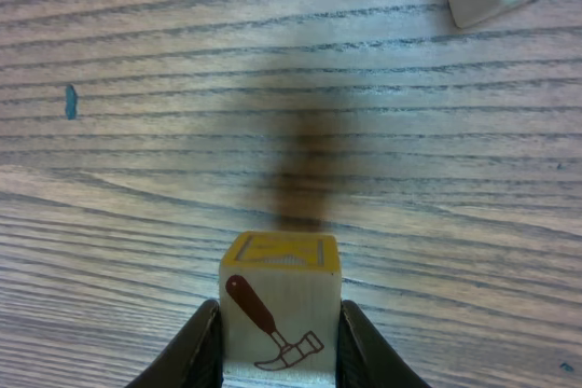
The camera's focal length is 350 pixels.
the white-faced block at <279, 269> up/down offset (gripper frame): 2cm up
